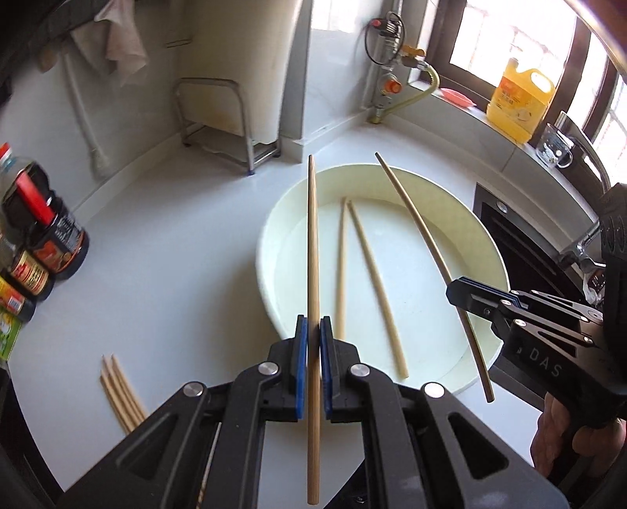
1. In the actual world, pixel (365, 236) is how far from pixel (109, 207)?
About 46.7 cm.
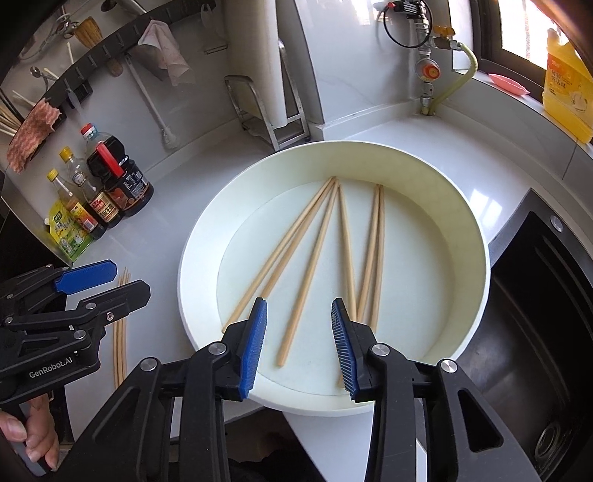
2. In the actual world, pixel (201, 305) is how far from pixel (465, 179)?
About 41.9 cm.
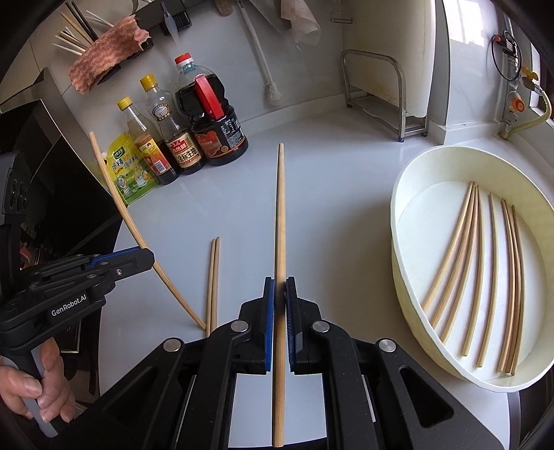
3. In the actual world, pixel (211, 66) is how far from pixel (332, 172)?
About 36.0 cm.
